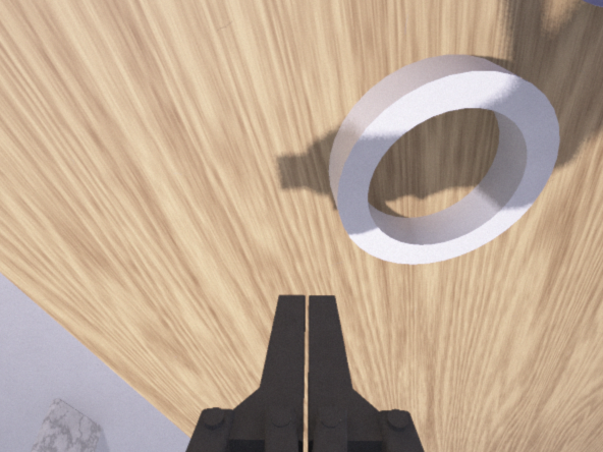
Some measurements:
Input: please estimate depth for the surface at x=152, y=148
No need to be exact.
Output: Roughly 167 mm.
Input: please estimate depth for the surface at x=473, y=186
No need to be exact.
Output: Roughly 202 mm.
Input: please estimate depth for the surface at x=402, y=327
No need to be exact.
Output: Roughly 284 mm.
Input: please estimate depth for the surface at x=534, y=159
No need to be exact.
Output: Roughly 165 mm.
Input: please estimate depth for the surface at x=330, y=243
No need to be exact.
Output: Roughly 218 mm.
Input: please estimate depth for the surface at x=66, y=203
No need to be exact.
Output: Roughly 181 mm.
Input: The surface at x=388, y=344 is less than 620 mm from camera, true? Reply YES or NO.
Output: YES.
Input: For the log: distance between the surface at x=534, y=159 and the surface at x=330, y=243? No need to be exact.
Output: Roughly 113 mm.
